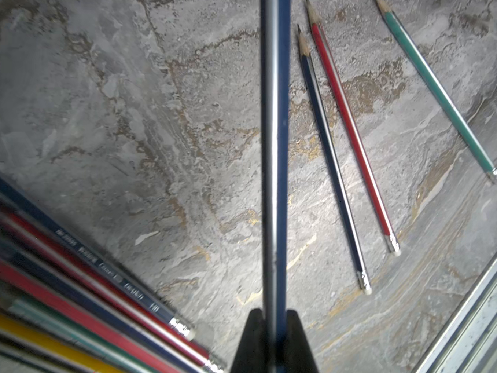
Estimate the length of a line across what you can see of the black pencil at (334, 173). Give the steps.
Real size ≈ 18.5 cm
Edge pixels: (297, 27), (366, 293)
Size in the image = sqrt((366 - 297)^2 + (293 - 27)^2) = 275 px
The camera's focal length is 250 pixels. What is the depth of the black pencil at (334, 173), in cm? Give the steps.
Depth = focal length * real size / size in the image = 250 * 18.5 / 275 = 16.8 cm
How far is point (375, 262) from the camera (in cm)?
19.6
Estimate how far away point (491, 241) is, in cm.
22.5
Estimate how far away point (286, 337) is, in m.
0.079
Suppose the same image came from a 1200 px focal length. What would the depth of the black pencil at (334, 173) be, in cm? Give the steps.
Depth = focal length * real size / size in the image = 1200 * 18.5 / 275 = 80.7 cm
